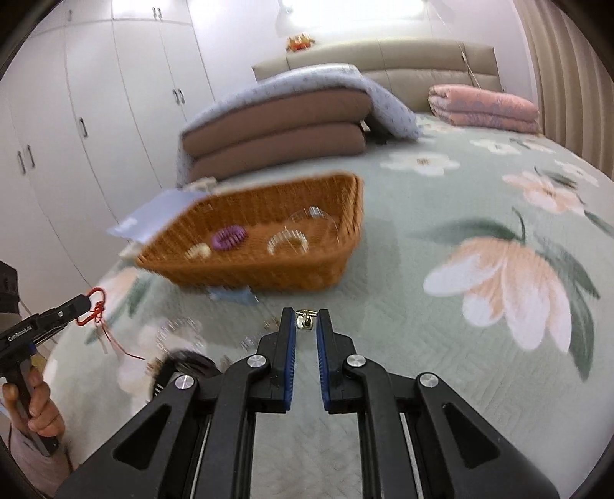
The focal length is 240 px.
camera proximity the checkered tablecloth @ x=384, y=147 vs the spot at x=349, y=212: checkered tablecloth not visible
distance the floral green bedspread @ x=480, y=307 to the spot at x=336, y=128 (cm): 61.2
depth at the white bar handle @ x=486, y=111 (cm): white bar handle not visible
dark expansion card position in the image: can't see any dark expansion card
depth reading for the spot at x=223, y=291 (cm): 25.6
